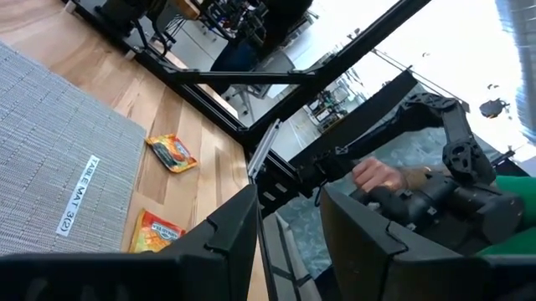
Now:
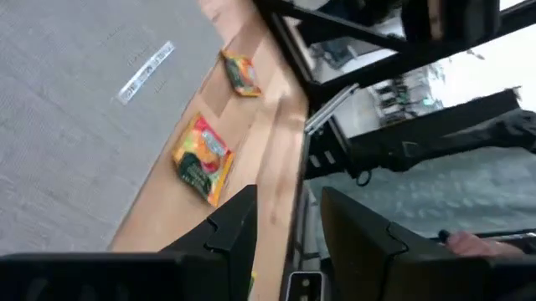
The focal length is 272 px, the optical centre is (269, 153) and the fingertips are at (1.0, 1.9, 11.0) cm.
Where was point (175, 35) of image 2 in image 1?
[96, 146]
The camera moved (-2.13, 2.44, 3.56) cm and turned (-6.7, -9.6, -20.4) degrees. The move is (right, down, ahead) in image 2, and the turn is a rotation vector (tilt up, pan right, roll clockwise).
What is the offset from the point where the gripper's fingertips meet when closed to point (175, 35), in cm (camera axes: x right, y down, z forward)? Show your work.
Same point in image 1: (96, 146)
Lens distortion: small
Corrected for the turn = (96, 146) rotated by (6.7, 9.6, 20.4) degrees = (168, 68)
Shift in y = 68 − 35 = 33 px
Pixels from centre = 68 − 153 = -85 px
Depth = (focal length × move down − pixels from centre × move ahead) / shift = (272 × 2.44 − (-85) × 3.56) / 33 = (663.68 − (-302.6)) / 33 = 966.28 / 33 = 29.3 cm
Right of the camera ≈ -10.3 cm
Down from the camera ≈ -12.8 cm
From the fingertips = (right, down, depth) − fingertips = (-10.3, -12.8, 29.3) − (1.0, 1.9, 11.0) = (-11.3, -14.7, 18.3) cm
Between the fingers? no
